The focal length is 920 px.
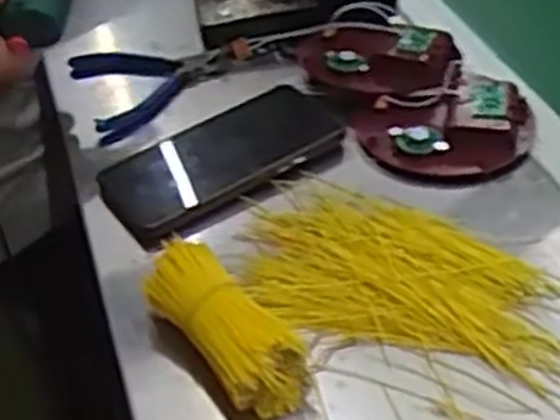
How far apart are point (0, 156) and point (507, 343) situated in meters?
0.590

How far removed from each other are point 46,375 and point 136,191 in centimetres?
57.3

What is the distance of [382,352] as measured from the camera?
0.524 meters

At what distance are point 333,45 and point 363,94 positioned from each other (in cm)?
6.9

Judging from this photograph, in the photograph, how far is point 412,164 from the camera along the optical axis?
0.647 meters

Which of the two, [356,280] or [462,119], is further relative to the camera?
[462,119]

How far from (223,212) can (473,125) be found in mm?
184

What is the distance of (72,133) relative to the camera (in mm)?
827

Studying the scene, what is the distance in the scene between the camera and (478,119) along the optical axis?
0.648 metres

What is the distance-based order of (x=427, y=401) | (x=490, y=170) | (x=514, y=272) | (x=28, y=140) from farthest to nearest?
(x=28, y=140) → (x=490, y=170) → (x=514, y=272) → (x=427, y=401)

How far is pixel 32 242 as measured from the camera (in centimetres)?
102.5

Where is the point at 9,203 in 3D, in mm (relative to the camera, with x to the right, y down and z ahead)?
(-287, -7, 961)

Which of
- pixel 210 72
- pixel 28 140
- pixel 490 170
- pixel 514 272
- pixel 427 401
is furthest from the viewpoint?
pixel 28 140

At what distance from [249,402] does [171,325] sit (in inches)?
3.62

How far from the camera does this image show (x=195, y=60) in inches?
30.75

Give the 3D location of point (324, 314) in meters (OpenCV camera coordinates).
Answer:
(0.025, 0.060, 0.536)

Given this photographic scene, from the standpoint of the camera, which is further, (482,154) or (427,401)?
(482,154)

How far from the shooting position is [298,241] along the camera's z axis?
584 mm

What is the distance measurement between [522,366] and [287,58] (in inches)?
14.78

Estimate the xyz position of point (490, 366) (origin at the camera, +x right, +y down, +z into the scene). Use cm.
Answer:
(11.4, 8.5, 51.0)

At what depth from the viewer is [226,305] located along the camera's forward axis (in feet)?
1.674

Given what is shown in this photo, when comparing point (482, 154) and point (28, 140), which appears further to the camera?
point (28, 140)

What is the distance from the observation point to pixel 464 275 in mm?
549
